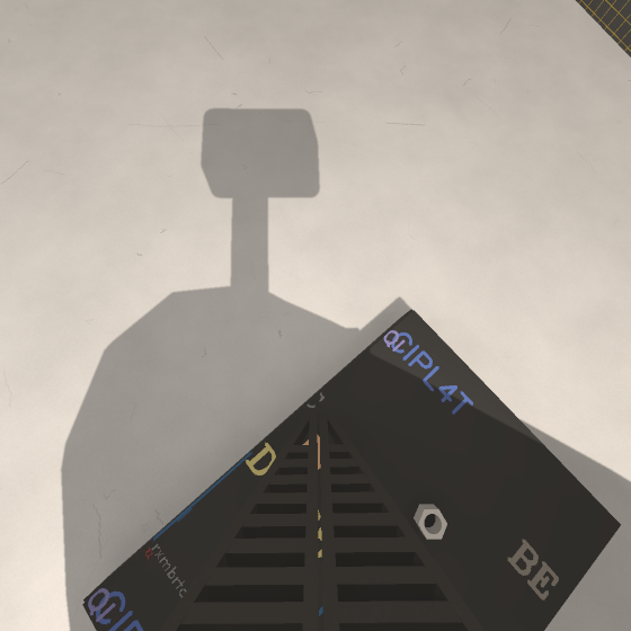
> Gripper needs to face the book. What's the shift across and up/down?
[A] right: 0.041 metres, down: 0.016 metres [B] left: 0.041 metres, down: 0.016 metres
A
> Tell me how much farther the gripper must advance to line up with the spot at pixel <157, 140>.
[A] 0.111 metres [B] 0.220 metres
A
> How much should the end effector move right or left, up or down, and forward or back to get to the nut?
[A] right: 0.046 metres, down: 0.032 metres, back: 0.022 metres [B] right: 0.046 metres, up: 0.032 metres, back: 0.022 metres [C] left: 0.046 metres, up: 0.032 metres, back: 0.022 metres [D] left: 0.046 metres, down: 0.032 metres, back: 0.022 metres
A
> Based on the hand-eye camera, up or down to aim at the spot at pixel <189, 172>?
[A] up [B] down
A
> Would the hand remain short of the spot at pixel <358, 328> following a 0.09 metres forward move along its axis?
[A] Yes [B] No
B
